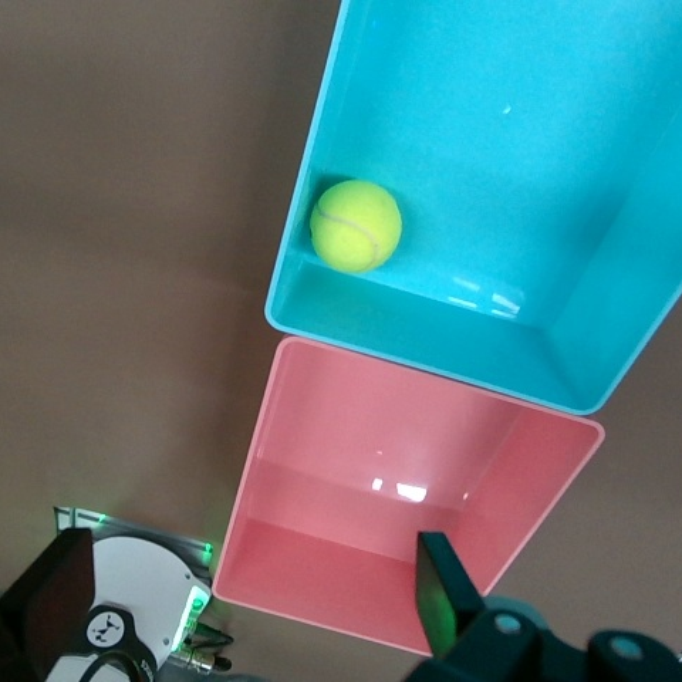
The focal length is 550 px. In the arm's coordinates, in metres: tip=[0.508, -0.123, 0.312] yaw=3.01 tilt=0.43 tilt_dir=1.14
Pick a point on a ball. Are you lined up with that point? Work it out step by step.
Ball: pixel (357, 223)
Where the gripper would land: (325, 245)
Gap right in the picture ~ 0.022 m
Gap up in the picture ~ 0.017 m
Picture right, in the arm's axes = (cos(yaw), sin(yaw)) = (cos(3.01), sin(3.01)) = (-0.991, 0.131)
Picture up, in the arm's axes = (-sin(yaw), cos(yaw)) = (-0.131, -0.991)
Move = gap right * picture right + gap up * picture up = 0.022 * (-0.991, 0.131) + 0.017 * (-0.131, -0.991) = (-0.024, -0.014) m
Target = tip + move = (0.508, -0.123) + (-0.024, -0.014) = (0.484, -0.137) m
Distance to move = sqrt((-0.024)**2 + (-0.014)**2) = 0.028 m
Lined up (within 0.02 m)? 0.028 >= 0.02, so no
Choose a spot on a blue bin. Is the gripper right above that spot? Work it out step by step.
Blue bin: pixel (556, 145)
Where the gripper would land: (325, 245)
Gap right in the picture ~ 0.158 m
Gap up in the picture ~ 0.060 m
Picture right, in the arm's axes = (cos(yaw), sin(yaw)) = (cos(3.01), sin(3.01)) = (-0.991, 0.131)
Picture up, in the arm's axes = (-sin(yaw), cos(yaw)) = (-0.131, -0.991)
Move = gap right * picture right + gap up * picture up = 0.158 * (-0.991, 0.131) + 0.060 * (-0.131, -0.991) = (-0.164, -0.039) m
Target = tip + move = (0.508, -0.123) + (-0.164, -0.039) = (0.344, -0.162) m
Distance to move = sqrt((-0.164)**2 + (-0.039)**2) = 0.169 m
Lined up (within 0.02 m)? 0.169 >= 0.02, so no
